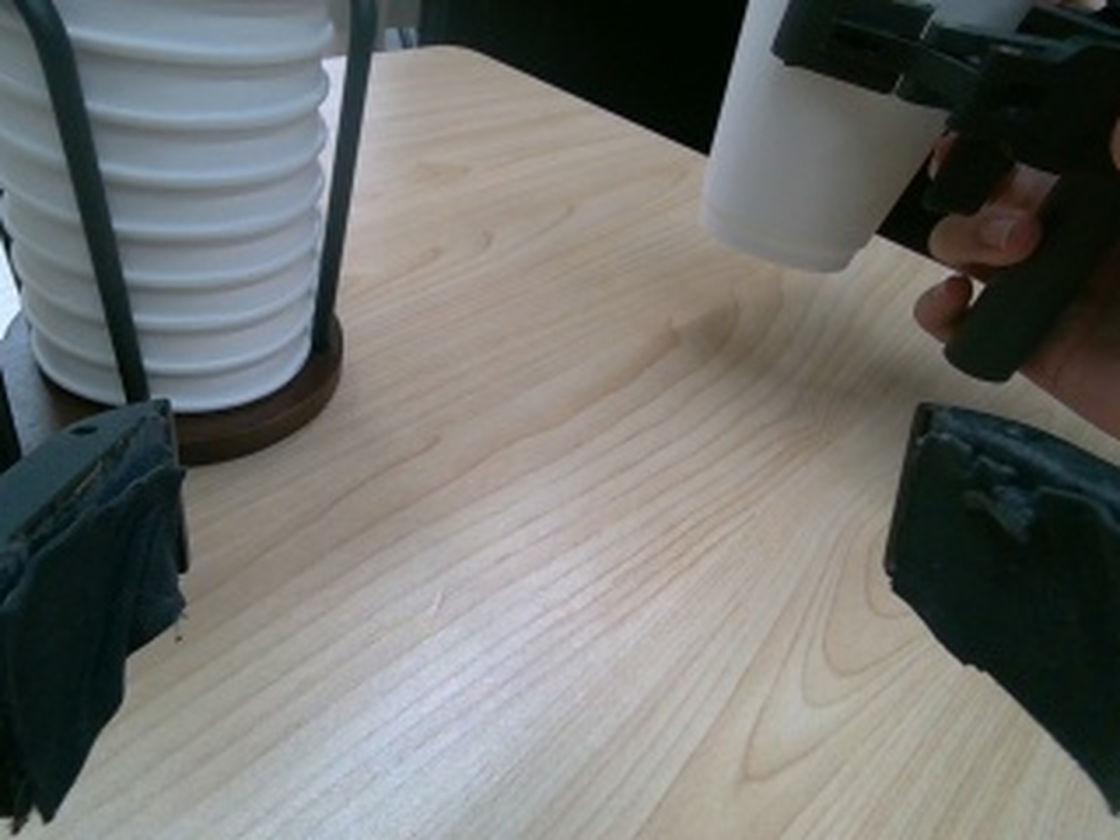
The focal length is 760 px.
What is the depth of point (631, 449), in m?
0.259
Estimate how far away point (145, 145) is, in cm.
17.1
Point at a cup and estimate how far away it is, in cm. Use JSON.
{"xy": [820, 145], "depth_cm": 24.2}
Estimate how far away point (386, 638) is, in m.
0.190
